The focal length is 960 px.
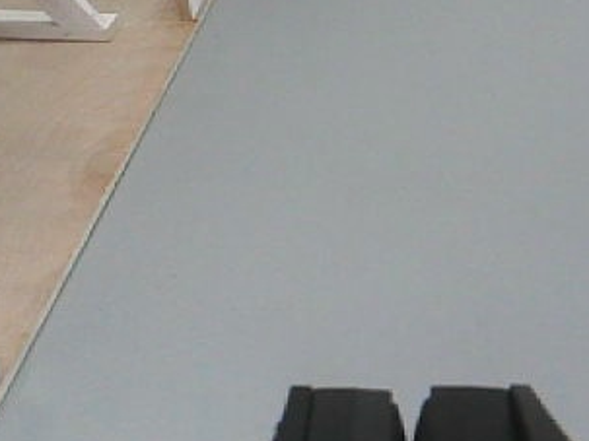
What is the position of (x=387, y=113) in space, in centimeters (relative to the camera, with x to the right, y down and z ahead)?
(18.1, -20.8, 185.8)

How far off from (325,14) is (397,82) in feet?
1.187

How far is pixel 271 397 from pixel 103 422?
0.713 feet

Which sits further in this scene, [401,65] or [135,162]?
[401,65]

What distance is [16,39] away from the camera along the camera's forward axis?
7.203 ft

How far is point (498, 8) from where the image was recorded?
2189 millimetres

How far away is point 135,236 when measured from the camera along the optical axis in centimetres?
161.4

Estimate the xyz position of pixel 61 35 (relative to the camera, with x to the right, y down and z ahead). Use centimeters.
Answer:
(-50.4, -40.5, 217.7)

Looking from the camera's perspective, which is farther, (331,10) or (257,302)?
(331,10)

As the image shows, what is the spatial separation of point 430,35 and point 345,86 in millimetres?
282

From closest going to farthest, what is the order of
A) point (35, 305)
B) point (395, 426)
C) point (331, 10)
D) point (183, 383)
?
point (395, 426) < point (183, 383) < point (35, 305) < point (331, 10)

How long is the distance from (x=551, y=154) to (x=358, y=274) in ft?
1.543

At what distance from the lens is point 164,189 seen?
5.618 ft

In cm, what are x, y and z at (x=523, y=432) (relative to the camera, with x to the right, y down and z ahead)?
(3.0, 2.8, 12.4)

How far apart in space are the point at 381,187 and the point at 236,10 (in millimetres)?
797

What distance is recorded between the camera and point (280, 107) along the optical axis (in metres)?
1.908

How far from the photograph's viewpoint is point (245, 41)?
7.030 feet

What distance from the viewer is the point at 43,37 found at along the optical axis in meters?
2.185

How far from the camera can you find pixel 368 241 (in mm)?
1548

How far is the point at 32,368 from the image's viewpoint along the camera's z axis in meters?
1.393

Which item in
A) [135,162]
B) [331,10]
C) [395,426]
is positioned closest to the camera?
[395,426]

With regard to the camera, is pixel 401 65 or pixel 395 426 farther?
pixel 401 65

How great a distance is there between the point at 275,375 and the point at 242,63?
0.914m
